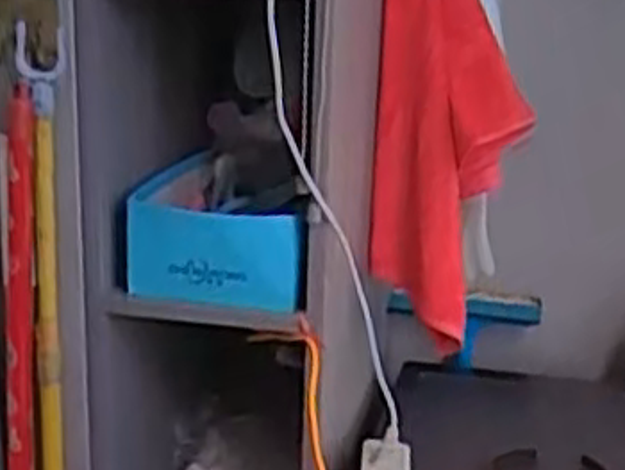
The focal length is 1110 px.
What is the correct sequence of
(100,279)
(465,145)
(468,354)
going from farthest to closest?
(468,354), (465,145), (100,279)

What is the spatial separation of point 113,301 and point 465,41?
0.445 metres

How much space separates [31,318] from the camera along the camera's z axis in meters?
1.139

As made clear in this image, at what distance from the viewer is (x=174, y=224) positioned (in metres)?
1.050

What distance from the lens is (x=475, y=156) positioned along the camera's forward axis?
1291 mm

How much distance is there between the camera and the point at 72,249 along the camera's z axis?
3.592ft

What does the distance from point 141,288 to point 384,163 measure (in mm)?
334

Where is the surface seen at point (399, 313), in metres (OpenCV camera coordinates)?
(0.120, 0.109, 1.536)

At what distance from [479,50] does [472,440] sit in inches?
18.24

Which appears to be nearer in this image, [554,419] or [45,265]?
[45,265]

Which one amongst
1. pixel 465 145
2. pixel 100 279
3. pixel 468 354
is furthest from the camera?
pixel 468 354

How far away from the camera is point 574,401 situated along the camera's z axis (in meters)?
1.374

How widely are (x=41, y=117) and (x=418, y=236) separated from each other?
43.5 cm

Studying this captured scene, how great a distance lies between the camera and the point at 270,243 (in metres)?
1.048

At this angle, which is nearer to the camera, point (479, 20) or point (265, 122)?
point (479, 20)

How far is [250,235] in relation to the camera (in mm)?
1046

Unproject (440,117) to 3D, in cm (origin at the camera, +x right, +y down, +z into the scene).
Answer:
(14.0, -12.9, 122.4)

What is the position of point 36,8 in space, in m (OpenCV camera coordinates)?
(-0.247, -0.204, 1.051)

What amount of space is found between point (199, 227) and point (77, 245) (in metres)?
0.126

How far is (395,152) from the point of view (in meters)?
1.262

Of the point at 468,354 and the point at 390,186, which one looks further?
the point at 468,354

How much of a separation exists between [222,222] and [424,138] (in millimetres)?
298

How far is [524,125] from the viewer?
4.100 ft
